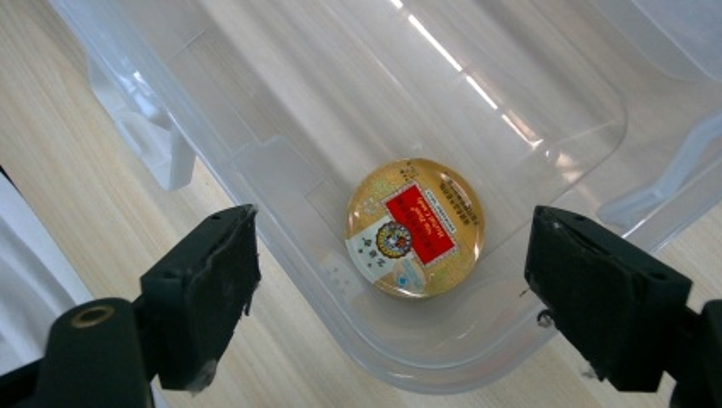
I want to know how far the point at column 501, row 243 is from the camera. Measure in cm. The camera is separated from the point at column 501, row 243 by 21 centimeters.
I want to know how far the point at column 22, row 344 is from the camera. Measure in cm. The camera is separated from the point at column 22, row 344 by 22 centimeters.
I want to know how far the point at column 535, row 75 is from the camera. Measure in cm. The camera is separated from the point at column 535, row 75 by 21 centimeters.
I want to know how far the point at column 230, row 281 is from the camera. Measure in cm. The camera is separated from the point at column 230, row 281 by 8 centimeters.
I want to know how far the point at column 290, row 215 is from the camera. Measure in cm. The camera is separated from the point at column 290, row 215 by 21 centimeters.
